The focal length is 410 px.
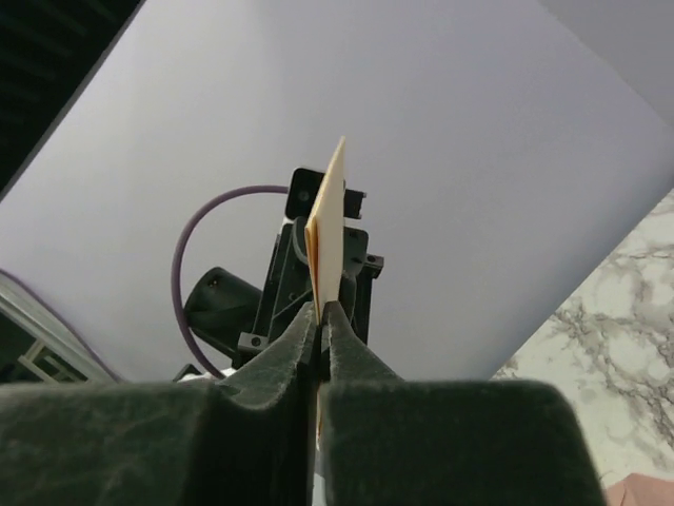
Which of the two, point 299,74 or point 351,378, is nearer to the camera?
point 351,378

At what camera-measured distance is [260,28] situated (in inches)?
28.28

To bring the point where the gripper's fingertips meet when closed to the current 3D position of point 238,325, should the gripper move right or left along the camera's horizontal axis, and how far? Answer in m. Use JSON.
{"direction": "left", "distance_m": 0.075}

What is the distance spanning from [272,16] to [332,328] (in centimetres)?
75.6

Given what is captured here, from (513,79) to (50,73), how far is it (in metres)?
2.356

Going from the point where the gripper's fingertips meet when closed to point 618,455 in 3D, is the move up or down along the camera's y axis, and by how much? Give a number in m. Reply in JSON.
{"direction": "down", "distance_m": 0.206}

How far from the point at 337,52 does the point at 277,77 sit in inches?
4.52

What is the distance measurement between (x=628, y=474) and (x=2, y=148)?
2.820 meters

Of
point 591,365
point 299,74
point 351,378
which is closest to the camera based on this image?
point 351,378

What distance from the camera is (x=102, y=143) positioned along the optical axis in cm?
75.2

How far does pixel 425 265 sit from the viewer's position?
30.82 inches

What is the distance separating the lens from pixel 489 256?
2.555 feet

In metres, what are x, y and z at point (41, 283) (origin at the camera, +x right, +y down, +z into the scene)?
(-0.581, 0.052, 0.793)

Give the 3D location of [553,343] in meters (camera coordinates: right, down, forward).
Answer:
(0.357, 0.146, 0.686)

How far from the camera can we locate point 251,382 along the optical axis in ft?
0.255

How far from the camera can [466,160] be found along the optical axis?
0.752 m

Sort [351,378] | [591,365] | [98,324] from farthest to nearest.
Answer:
1. [98,324]
2. [591,365]
3. [351,378]

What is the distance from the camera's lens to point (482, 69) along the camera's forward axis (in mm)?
726

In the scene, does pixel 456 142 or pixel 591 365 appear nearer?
pixel 591 365

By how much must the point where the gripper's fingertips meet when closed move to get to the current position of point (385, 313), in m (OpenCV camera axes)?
(0.094, 0.092, 0.650)

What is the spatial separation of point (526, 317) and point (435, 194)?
0.980 feet

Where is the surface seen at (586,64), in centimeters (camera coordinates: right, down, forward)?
(43.6, -33.9, 72.4)

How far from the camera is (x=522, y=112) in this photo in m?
0.737

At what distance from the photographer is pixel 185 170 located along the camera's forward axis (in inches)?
29.82

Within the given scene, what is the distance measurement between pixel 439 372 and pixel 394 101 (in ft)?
1.713

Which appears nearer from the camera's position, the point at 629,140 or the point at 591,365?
the point at 591,365

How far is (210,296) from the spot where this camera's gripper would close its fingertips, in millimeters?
208
